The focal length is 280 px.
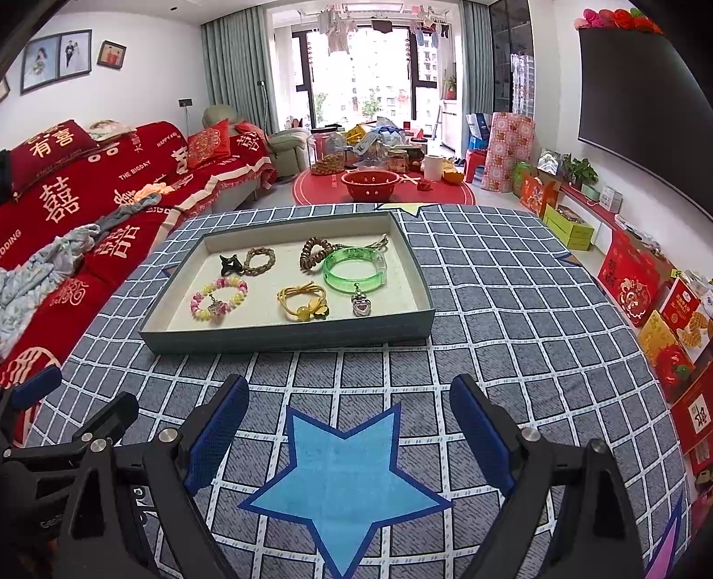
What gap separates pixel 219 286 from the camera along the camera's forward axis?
1.026ft

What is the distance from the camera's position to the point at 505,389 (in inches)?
7.62

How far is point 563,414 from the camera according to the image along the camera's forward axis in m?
0.165

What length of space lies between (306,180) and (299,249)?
0.840 metres

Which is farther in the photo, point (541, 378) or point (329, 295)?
point (329, 295)

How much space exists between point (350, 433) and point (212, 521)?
0.123 m

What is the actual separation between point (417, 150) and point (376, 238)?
1.013 metres

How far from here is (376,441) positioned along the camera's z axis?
17.2 centimetres

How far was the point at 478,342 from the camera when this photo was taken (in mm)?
237

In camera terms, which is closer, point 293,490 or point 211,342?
point 293,490

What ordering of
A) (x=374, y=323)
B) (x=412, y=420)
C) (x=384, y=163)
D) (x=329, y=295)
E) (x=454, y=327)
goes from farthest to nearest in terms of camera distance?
(x=384, y=163)
(x=329, y=295)
(x=454, y=327)
(x=374, y=323)
(x=412, y=420)

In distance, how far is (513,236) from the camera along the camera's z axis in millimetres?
399

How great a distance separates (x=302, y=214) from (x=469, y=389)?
46.2 cm

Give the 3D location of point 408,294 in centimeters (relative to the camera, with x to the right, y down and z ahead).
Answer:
(5.5, 0.5, 29.2)

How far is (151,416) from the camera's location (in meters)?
0.178

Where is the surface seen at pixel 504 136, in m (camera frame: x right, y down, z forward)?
(1.319, -1.372, 1.934)

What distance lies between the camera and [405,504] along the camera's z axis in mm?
133

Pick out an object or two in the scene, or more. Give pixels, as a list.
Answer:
- translucent green bangle (353, 269)
